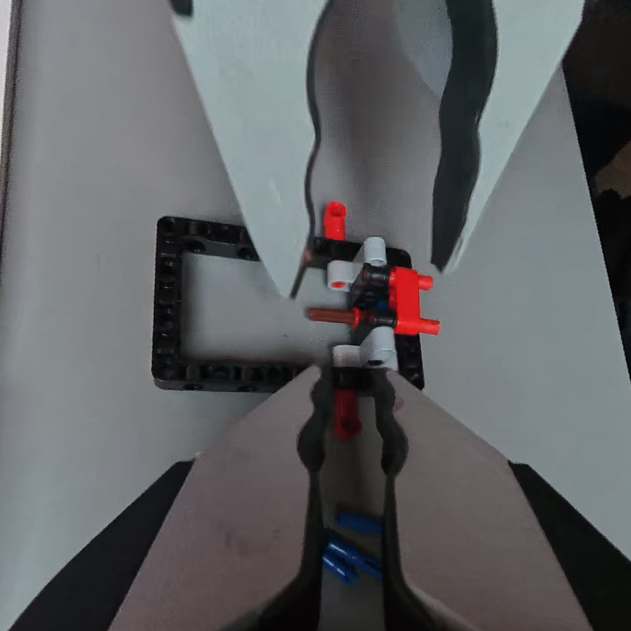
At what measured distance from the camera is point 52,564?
12.1 centimetres

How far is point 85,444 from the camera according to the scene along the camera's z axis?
0.137 m

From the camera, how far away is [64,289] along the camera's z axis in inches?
6.15

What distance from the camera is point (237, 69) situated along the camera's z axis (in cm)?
10.0

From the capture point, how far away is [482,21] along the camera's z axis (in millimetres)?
109

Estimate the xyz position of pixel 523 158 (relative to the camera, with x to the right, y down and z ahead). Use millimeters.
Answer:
(104, -72, 249)

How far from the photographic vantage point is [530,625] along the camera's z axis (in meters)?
0.056

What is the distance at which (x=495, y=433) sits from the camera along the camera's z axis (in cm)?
17.6

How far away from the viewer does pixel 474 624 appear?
0.185 feet

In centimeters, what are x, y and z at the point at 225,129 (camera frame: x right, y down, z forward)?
(-1.6, -3.4, 10.7)

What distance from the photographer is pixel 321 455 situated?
113 millimetres

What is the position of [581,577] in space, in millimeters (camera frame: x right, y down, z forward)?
(40, 39, 62)
